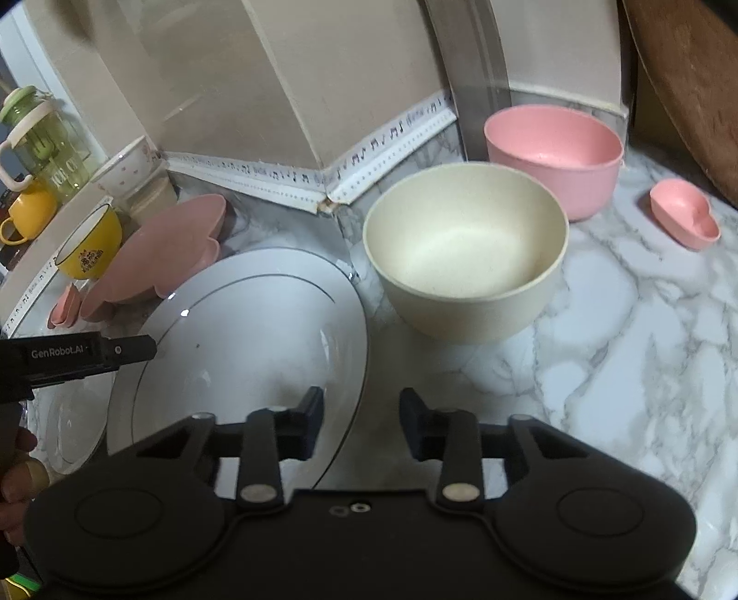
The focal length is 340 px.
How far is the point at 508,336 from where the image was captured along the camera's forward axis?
0.180 m

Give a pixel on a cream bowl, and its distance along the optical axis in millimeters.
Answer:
(466, 249), 232 millimeters

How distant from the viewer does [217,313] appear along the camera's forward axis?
25.0 centimetres

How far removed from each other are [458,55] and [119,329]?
1.426ft

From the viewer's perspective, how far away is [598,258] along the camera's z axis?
0.645 ft

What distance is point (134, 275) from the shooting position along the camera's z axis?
36.5 cm

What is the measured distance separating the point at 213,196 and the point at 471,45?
1.031 feet

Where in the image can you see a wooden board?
[683, 69]

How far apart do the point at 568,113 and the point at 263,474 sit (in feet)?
1.059

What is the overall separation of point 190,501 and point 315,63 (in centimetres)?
22.0

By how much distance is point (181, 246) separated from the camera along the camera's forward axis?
14.47 inches

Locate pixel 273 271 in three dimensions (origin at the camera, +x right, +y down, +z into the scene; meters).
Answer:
(-0.064, -0.031, 0.245)

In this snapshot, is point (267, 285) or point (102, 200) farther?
point (102, 200)

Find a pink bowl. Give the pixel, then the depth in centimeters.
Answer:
[554, 153], 24.9 centimeters

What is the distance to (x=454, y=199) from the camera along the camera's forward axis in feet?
0.701

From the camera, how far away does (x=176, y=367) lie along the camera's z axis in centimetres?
22.2

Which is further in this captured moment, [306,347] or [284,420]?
[306,347]

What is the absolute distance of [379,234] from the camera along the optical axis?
0.654 feet

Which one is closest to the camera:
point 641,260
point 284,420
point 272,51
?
point 284,420

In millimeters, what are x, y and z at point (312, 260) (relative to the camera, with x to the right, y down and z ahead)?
(-33, -37, 231)
